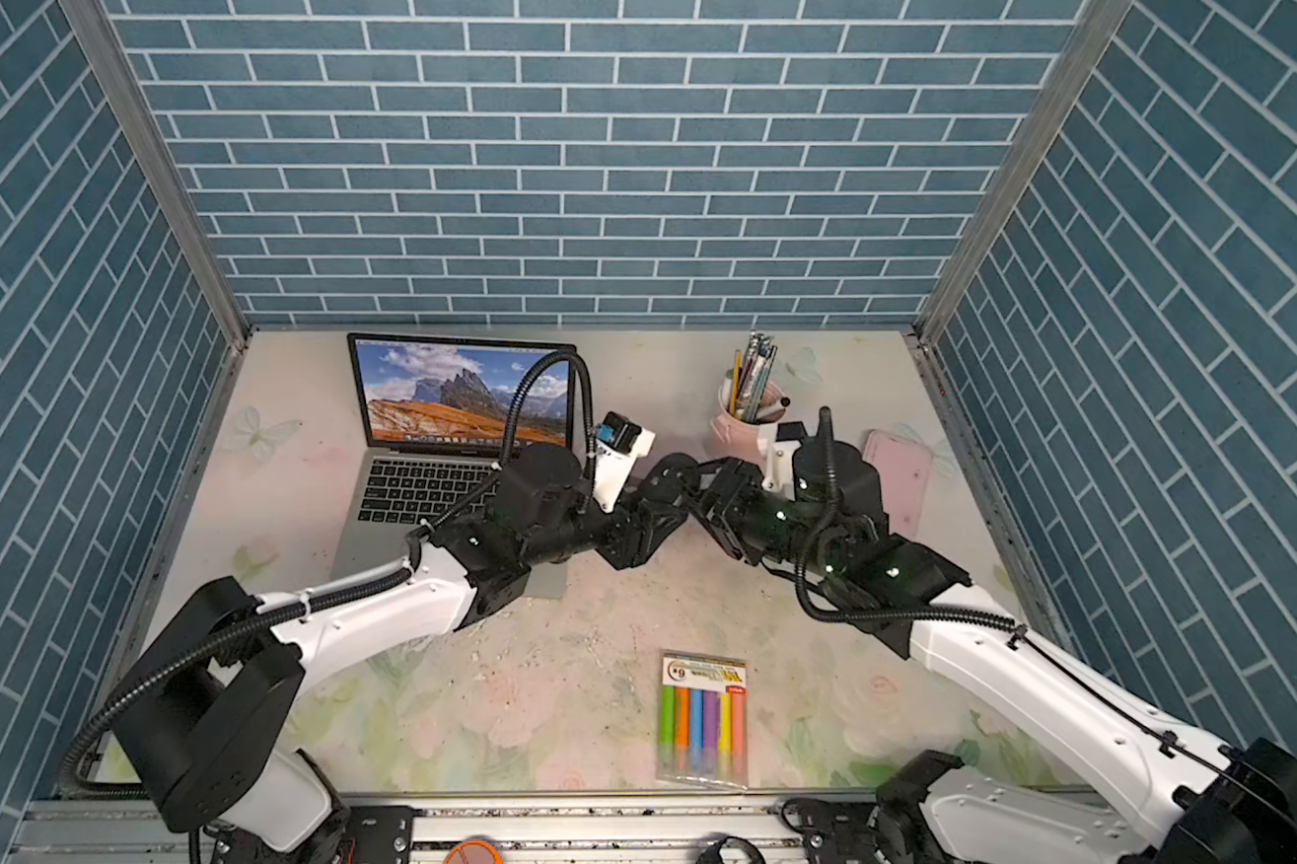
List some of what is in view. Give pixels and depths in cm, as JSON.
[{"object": "orange tool on rail", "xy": [474, 863], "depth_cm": 71.3}, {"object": "white fabric butterfly decoration", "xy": [248, 419], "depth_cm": 111.6}]
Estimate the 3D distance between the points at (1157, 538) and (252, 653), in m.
0.93
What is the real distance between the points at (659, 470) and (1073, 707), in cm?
41.2
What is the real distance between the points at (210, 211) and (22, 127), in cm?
31.4
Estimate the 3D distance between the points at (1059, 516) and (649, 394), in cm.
57.8
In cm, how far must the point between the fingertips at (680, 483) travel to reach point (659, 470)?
2.6
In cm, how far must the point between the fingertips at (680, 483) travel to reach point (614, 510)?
11.4
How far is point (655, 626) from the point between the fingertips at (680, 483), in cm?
22.5
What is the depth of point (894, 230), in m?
1.13
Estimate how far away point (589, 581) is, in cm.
94.9
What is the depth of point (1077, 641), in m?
0.94
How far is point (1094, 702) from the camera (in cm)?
46.9
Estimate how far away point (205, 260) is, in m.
1.13
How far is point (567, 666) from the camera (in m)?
0.88
